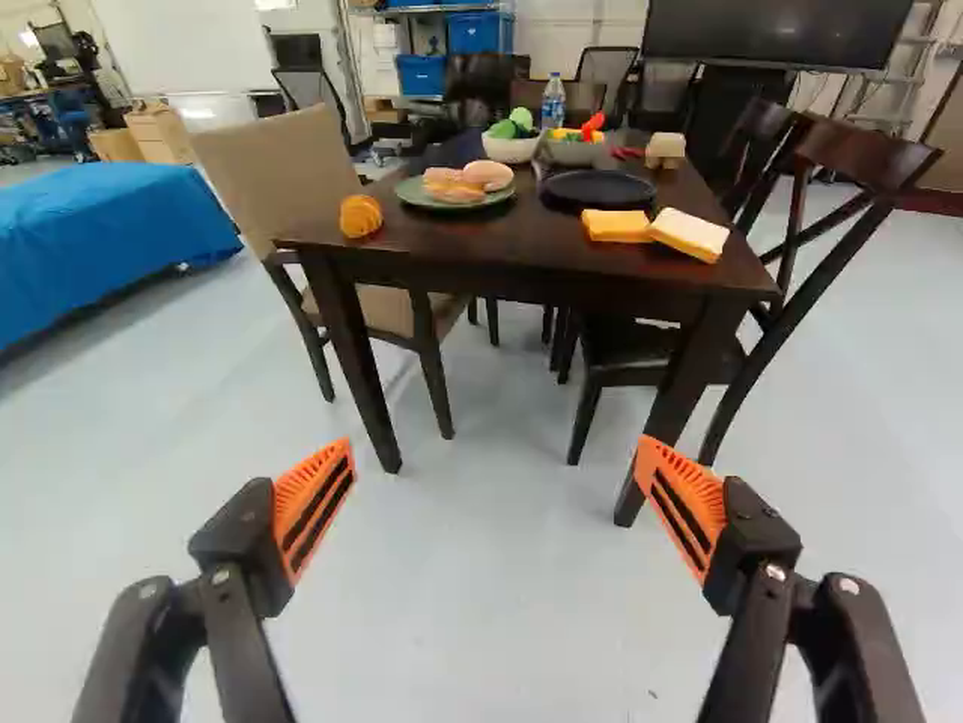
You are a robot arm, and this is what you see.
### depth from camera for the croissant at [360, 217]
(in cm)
57.4

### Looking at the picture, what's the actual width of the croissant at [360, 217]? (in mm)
69

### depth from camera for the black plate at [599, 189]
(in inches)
31.0

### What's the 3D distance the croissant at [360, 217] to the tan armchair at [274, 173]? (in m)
0.503

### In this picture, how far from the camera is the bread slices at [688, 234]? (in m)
0.540

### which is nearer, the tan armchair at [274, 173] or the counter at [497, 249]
counter

